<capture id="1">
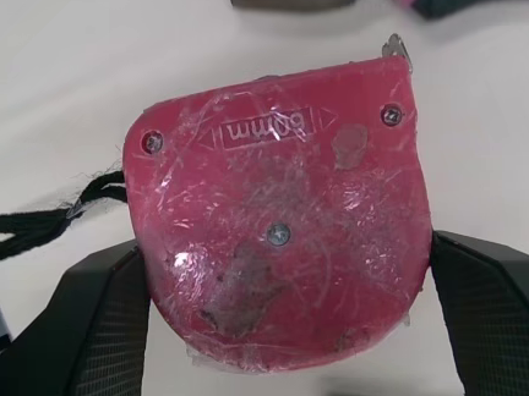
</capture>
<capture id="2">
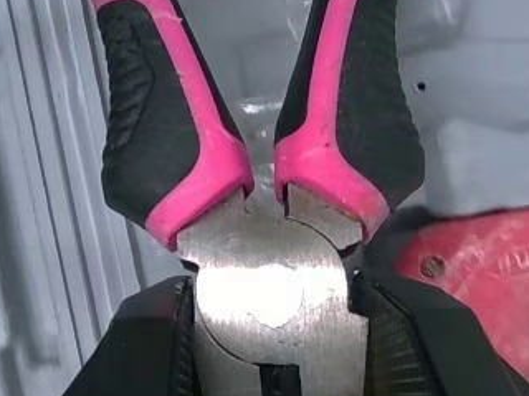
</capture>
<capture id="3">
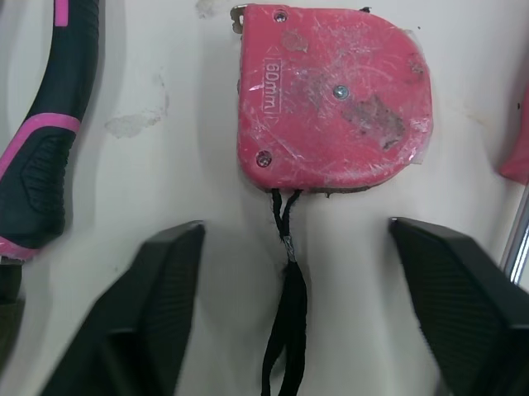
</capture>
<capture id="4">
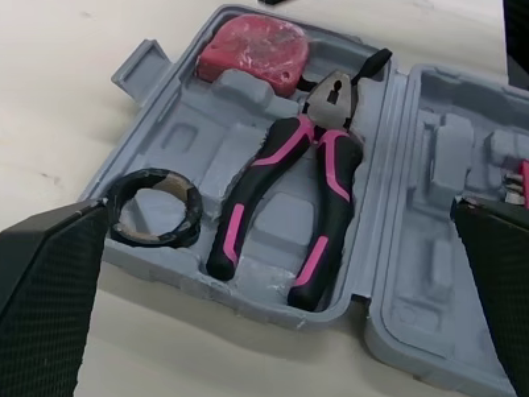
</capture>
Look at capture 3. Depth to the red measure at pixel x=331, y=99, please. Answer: Close to 95 millimetres.
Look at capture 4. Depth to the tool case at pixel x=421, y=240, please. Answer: Its depth is about 248 millimetres.
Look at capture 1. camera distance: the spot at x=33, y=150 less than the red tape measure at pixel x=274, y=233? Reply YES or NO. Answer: NO
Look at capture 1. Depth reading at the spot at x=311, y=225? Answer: The camera is 93 millimetres from the spot at x=311, y=225.
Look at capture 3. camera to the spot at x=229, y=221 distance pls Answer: I'd say 105 millimetres.
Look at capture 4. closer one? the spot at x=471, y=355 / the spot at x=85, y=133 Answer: The spot at x=471, y=355 is in front.
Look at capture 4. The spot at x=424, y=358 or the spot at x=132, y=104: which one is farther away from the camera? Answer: It's the spot at x=132, y=104.
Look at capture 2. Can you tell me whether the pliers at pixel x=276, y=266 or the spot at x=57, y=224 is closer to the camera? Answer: The pliers at pixel x=276, y=266, by the look of it.
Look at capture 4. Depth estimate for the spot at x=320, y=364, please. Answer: 211 millimetres.
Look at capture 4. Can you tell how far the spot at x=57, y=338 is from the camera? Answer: Approximately 76 millimetres.
